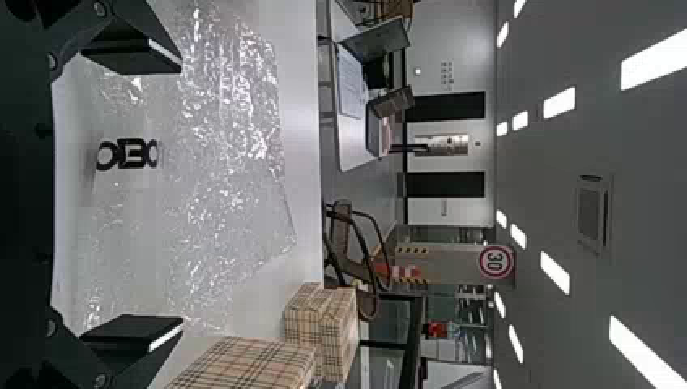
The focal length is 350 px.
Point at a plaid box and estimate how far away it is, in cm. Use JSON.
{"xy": [243, 363], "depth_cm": 32.9}
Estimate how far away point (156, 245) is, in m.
0.24
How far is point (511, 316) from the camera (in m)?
7.58
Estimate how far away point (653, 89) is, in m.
2.83
